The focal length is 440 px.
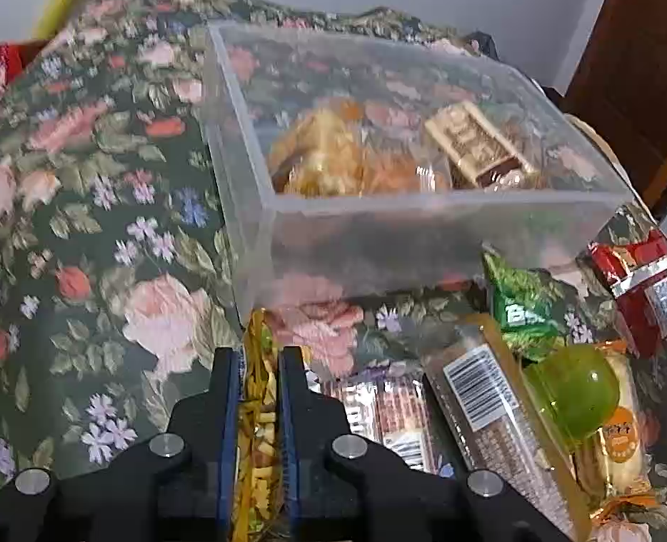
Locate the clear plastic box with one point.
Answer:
(403, 231)

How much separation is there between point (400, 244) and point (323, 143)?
6.5 centimetres

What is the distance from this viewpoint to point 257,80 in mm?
263

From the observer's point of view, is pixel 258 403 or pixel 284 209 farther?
pixel 284 209

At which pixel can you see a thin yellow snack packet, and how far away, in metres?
[256, 430], 0.103 metres

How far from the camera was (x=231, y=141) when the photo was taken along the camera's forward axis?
18.7cm

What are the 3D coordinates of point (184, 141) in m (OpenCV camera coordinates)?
(-0.095, -0.084, 0.265)

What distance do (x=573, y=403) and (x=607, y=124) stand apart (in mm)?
2203

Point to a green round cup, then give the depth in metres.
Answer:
[578, 394], 0.165 metres

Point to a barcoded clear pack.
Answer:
(497, 423)

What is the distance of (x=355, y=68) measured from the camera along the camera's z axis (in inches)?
11.10

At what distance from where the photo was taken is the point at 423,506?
67 millimetres

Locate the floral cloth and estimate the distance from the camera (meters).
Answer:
(47, 253), 0.188 meters

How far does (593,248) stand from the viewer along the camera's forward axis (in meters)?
0.299

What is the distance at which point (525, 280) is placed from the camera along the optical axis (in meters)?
0.222

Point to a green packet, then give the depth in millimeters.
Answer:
(525, 310), 207 millimeters

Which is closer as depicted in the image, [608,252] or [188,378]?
[188,378]

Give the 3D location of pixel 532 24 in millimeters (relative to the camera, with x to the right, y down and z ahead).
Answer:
(992, -1125, 1688)

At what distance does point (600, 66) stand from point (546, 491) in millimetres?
2305

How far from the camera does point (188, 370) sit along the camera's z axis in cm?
18.0

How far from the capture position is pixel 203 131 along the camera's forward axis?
0.888 ft

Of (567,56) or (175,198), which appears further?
(567,56)

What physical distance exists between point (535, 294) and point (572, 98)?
228.8 centimetres
